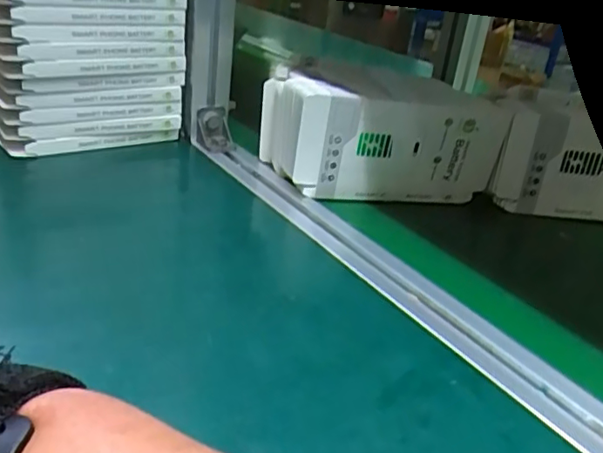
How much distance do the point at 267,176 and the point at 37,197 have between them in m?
0.199

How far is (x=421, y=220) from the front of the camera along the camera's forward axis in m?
0.525

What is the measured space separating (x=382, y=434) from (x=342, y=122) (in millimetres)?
265

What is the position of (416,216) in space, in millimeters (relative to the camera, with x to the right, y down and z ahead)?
(102, -9, 523)

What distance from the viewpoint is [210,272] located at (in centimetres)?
58.9

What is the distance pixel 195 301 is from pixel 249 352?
7.6 cm

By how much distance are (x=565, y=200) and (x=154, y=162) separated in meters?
0.375

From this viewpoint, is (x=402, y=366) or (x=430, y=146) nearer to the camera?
(x=402, y=366)

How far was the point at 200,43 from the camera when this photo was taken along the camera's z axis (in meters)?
0.591

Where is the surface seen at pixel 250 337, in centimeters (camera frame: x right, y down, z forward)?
(-5.2, 11.3, 59.8)

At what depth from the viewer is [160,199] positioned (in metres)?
0.565

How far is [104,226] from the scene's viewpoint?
54.0 centimetres

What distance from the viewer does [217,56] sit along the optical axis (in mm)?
594

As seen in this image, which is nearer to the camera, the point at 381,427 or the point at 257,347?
the point at 381,427

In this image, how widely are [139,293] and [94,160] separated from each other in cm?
13.3

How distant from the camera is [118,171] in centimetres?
54.2

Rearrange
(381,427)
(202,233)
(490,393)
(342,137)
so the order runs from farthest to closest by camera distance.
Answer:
1. (202,233)
2. (342,137)
3. (490,393)
4. (381,427)

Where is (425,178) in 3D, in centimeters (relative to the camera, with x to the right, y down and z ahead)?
(10.5, -4.1, 49.9)

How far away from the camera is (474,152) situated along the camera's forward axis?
1.623ft

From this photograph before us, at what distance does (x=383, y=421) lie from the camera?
272 millimetres

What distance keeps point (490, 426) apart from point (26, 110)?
42.2 centimetres

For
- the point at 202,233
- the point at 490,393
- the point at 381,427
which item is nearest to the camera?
the point at 381,427

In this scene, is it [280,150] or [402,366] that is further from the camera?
[280,150]
